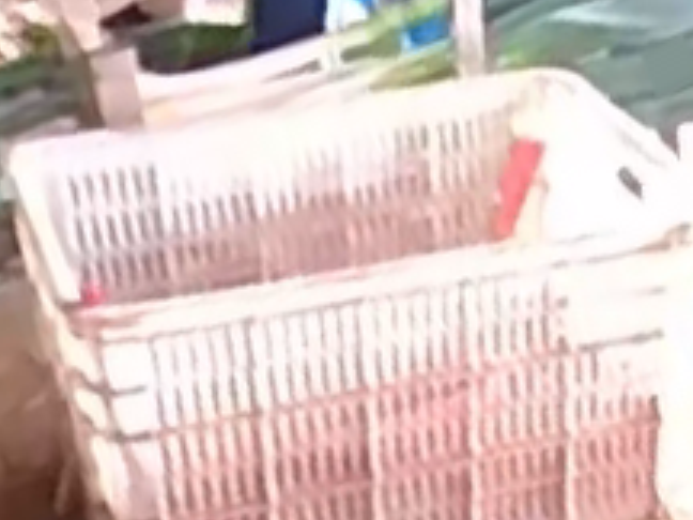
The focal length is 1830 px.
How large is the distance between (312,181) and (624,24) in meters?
0.41

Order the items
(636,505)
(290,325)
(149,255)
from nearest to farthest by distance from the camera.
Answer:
(290,325), (636,505), (149,255)

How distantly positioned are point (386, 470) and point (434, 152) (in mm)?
474

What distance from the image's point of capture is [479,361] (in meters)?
1.63

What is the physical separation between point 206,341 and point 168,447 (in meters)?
0.10

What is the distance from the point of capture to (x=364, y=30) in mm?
2520

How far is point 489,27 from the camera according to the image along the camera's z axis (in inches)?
81.67

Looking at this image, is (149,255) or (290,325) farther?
(149,255)

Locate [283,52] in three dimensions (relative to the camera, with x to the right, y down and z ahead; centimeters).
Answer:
(-8.3, -28.2, 256.1)

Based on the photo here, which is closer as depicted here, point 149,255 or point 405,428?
point 405,428

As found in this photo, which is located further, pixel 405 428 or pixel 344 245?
pixel 344 245

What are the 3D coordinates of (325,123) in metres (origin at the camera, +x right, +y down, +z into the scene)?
(-0.021, -0.143, 1.959)

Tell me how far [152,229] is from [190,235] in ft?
0.16

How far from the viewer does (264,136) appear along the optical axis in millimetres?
1942

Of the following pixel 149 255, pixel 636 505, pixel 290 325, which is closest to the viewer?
pixel 290 325

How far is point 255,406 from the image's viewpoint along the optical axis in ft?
5.10

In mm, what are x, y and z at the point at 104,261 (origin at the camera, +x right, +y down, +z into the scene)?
(-240, 3, 1892)

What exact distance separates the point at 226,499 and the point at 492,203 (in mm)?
582

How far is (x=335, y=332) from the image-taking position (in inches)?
61.00

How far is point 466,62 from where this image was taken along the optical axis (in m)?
2.10

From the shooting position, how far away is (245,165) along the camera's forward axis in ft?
6.37

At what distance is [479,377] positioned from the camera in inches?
64.15

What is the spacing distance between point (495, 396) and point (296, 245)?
17.03 inches
